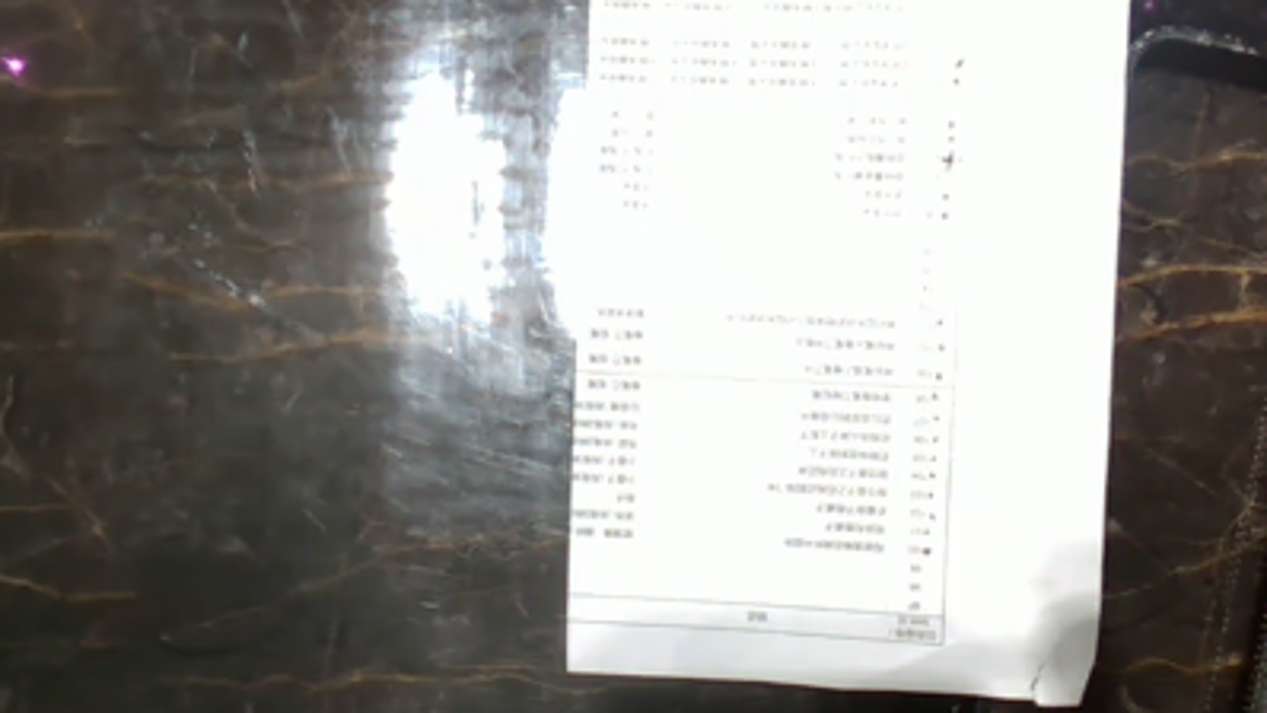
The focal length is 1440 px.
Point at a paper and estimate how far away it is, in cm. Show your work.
Pixel: (845, 303)
Opposite edges: (565, 299), (1111, 327)
Apparent span = sqrt((1111 - 565)^2 + (327 - 299)^2) = 547 px
Physical span ≈ 15.6 cm
Distance = focal length * physical span / apparent span = 1440 * 15.6 / 547 = 41.1 cm
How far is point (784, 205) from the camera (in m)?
0.416
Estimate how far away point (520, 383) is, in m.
0.423
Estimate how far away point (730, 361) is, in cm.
41.7
